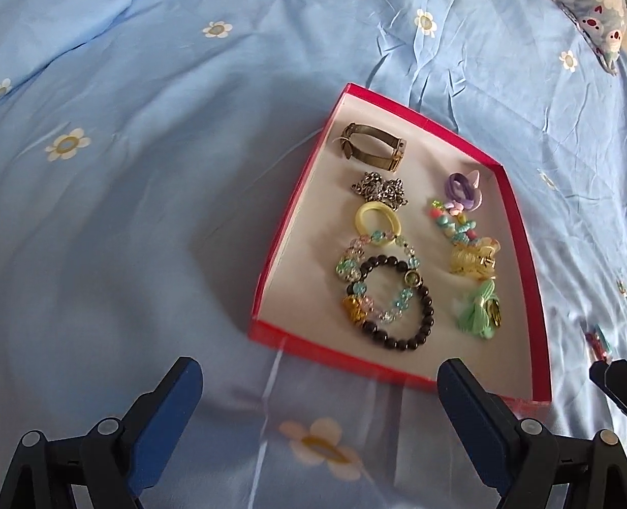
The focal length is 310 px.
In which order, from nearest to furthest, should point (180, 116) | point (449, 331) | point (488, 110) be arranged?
1. point (449, 331)
2. point (180, 116)
3. point (488, 110)

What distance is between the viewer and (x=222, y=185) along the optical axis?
0.21m

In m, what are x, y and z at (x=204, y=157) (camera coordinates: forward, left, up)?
(0.225, 0.085, 0.076)

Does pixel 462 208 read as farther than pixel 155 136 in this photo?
Yes

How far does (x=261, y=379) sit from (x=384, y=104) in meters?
0.30

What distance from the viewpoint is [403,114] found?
0.32 m

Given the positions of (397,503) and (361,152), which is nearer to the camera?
(397,503)

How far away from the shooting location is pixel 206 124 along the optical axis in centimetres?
26.1

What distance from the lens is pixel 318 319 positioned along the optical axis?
17.1cm

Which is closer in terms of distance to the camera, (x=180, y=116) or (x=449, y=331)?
(x=449, y=331)

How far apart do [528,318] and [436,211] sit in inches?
4.85

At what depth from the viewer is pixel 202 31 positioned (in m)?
0.38

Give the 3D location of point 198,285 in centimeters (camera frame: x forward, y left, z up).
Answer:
(16.0, 6.2, -1.6)

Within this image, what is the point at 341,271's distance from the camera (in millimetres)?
189

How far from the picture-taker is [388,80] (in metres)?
0.41

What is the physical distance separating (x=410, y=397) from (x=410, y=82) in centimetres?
45.1

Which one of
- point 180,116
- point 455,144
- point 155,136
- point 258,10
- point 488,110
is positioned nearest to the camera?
point 155,136

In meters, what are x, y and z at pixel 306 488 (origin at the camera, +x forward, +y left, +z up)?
(0.096, 0.003, -0.090)

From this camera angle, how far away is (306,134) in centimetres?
27.6

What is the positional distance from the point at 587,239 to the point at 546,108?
259 mm

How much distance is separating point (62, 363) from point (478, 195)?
34.3cm

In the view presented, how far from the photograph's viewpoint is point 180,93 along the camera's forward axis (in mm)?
280

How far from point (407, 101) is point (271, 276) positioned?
370 millimetres
